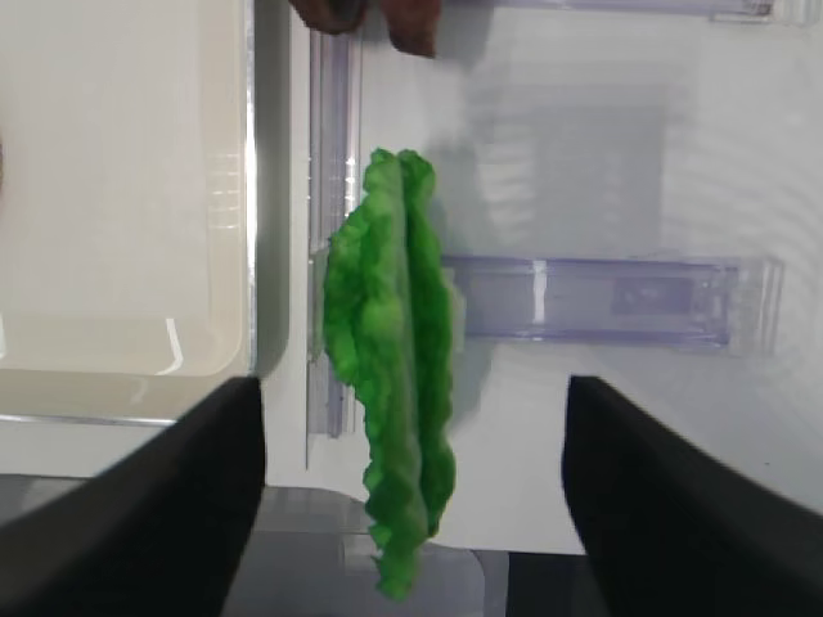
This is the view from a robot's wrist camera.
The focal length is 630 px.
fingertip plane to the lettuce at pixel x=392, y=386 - 0.5 cm.
